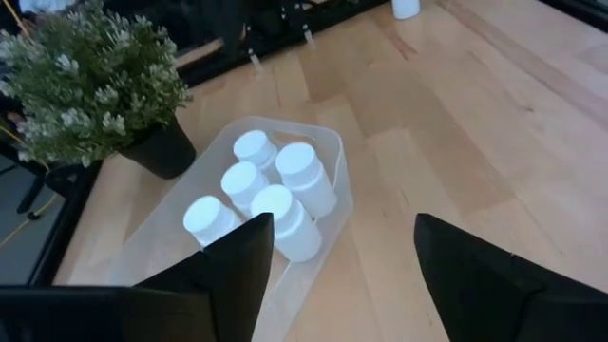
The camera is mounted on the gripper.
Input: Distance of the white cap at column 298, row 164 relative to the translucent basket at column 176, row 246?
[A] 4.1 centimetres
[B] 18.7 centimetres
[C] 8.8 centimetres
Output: B
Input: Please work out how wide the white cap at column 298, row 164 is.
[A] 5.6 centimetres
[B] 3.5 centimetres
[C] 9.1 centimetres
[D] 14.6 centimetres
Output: B
